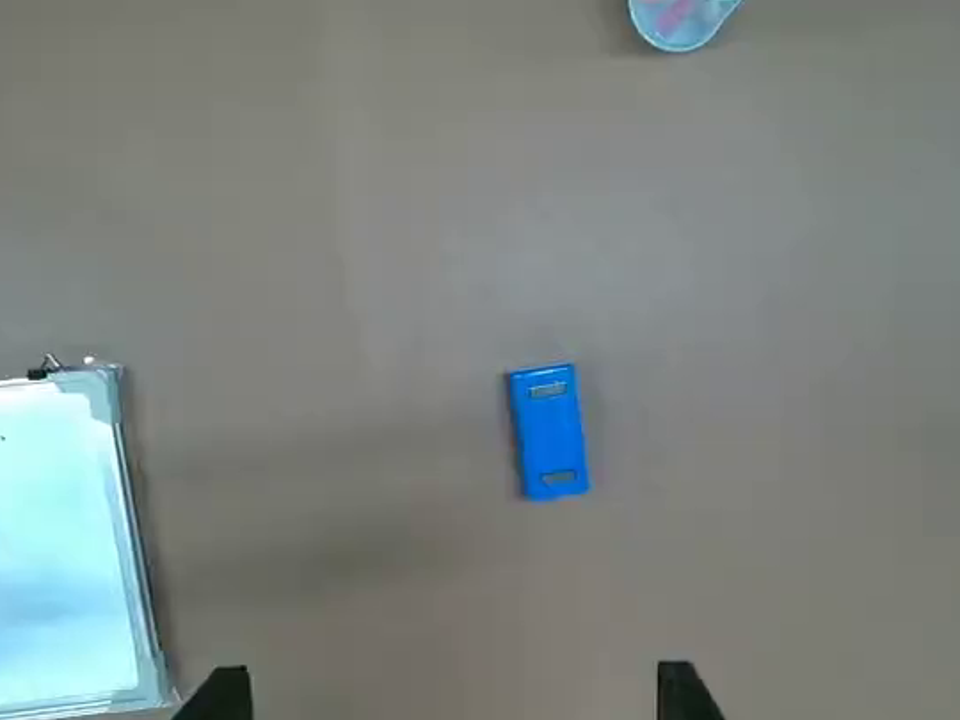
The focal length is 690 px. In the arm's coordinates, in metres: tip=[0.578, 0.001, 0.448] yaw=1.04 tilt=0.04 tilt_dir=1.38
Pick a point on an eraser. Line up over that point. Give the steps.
Eraser: at (544, 431)
Spot straight below the gripper: (470, 438)
Gap right in the image ≈ 0.061 m
Gap up in the image ≈ 0.008 m
Image right, in the arm's axes = (cos(yaw), sin(yaw)) = (cos(1.04), sin(1.04)) = (0.506, 0.862)
Image up, in the arm's axes = (-sin(yaw), cos(yaw)) = (-0.862, 0.506)
Move = gap right * image right + gap up * image up = 0.061 * (0.506, 0.862) + 0.008 * (-0.862, 0.506) = (0.024, 0.057) m
Target = tip + move = (0.578, 0.001) + (0.024, 0.057) = (0.602, 0.058) m
Distance to move = sqrt(0.024^2 + 0.057^2) = 0.062 m
Lined up before moving (within 0.02 m)? 0.062 >= 0.02, so no
